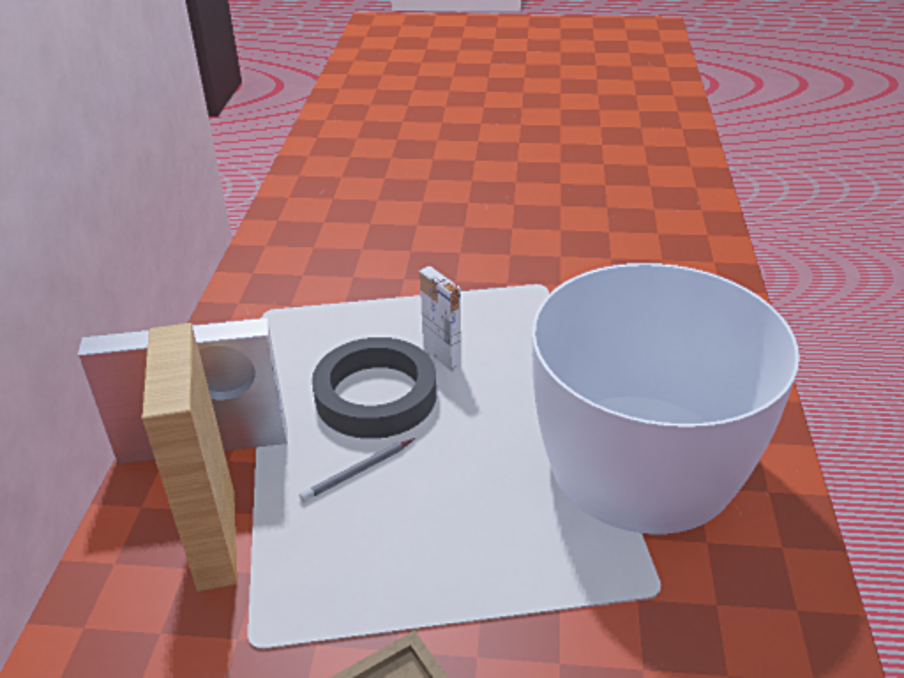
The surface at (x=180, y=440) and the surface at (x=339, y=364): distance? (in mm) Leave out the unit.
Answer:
258
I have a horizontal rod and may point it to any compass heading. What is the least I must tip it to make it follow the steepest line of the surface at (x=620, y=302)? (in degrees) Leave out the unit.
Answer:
86
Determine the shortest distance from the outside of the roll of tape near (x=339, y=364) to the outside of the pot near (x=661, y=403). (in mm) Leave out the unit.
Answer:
99
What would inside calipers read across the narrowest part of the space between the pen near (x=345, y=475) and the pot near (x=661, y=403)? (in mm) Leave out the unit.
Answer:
106
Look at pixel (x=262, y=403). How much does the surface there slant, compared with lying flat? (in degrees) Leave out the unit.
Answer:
90
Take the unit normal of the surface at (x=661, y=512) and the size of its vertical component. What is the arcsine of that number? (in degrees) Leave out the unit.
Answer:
13
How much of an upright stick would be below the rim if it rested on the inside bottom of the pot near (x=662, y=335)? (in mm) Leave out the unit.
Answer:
123
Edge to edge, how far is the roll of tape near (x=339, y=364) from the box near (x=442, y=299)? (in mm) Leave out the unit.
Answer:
18
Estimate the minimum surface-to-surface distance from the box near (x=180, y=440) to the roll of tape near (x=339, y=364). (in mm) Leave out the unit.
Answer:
97
